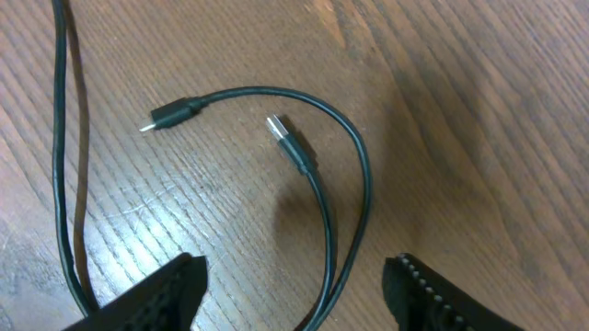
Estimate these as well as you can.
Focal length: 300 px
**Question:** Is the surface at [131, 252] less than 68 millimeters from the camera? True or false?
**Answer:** false

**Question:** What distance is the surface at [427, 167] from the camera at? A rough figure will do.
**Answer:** approximately 174 millimeters

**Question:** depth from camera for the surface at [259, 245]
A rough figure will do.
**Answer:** approximately 162 millimeters

